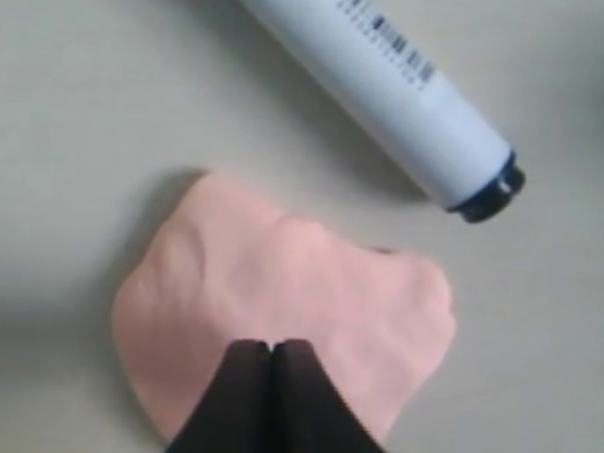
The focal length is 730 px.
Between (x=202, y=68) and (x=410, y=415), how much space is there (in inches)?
3.28

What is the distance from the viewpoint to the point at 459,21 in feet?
0.43

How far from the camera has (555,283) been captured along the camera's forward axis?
0.479 ft

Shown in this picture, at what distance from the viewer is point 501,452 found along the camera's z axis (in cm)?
15.9

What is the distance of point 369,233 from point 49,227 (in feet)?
0.21

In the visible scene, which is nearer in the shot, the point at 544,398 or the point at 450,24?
the point at 450,24

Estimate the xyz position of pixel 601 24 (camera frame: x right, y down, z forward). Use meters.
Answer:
(0.052, -0.035, 0.130)

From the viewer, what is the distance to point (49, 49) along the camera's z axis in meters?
0.13

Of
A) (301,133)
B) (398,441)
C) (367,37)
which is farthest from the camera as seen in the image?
(398,441)

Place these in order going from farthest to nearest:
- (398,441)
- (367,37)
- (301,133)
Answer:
(398,441), (301,133), (367,37)

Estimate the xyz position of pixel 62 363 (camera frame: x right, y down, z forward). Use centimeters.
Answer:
(-5.1, 2.9, 15.6)

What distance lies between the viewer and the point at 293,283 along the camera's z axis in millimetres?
144

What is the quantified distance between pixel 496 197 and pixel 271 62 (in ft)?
0.15

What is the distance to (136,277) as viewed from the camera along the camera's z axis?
144 mm

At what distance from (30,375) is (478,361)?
0.311 feet

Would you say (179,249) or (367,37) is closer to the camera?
(367,37)

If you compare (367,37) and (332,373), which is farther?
(332,373)

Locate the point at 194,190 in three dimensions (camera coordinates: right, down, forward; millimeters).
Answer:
(-21, -7, 140)

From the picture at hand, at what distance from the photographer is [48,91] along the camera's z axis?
0.14 m

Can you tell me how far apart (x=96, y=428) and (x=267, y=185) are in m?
0.07

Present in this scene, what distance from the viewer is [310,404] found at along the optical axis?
0.312ft

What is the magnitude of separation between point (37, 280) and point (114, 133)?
1.42 inches

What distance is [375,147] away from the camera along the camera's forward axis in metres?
0.14
